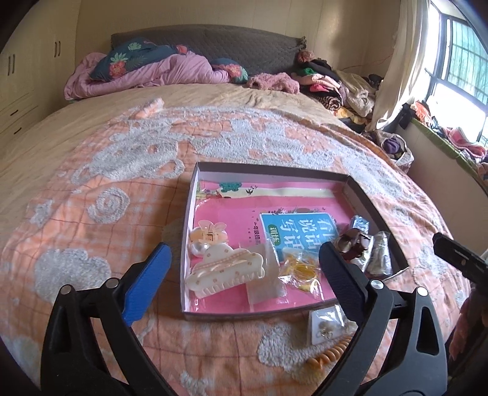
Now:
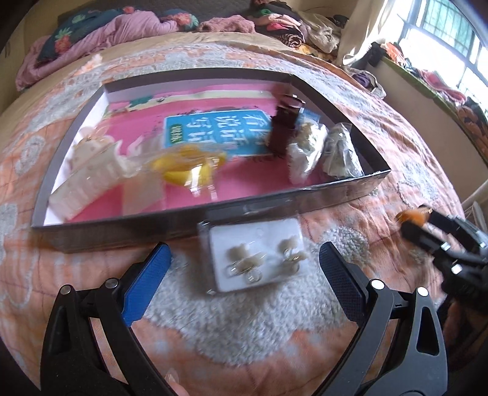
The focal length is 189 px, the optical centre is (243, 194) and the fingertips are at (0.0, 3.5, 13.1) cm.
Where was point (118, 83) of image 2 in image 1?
[210, 164]
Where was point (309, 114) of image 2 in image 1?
[361, 222]
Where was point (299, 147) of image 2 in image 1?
[358, 259]
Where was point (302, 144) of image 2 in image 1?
[360, 257]
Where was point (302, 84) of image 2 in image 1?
[355, 185]
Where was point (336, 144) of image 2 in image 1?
[378, 252]
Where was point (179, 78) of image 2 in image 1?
[264, 172]
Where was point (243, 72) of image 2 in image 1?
[314, 173]
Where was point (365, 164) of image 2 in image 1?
[394, 262]
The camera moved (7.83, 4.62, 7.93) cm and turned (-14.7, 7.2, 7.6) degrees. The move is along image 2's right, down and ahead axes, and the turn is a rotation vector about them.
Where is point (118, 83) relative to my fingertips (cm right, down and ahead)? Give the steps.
Same point in image 1: (210, 164)
Lens distortion: too large to triangulate
Estimated depth ≈ 18.7 cm
Right of the camera ≈ -17.6 cm
Down from the camera ≈ -15.8 cm
Offset = (right, down, depth) - fingertips = (-17.6, -15.8, 18.7) - (0.0, 3.5, 13.1) = (-17.6, -19.3, 5.6) cm
Between the fingers? no
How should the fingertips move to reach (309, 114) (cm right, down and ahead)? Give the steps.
Same point in image 1: (361, 222)
Lens distortion: too large to triangulate
Estimated depth ≈ 19.3 cm
Right of the camera ≈ 7.5 cm
Down from the camera ≈ -9.1 cm
Offset = (right, down, depth) - fingertips = (7.5, -9.1, 19.3) - (0.0, 3.5, 13.1) = (7.5, -12.6, 6.2) cm
Between the fingers? no
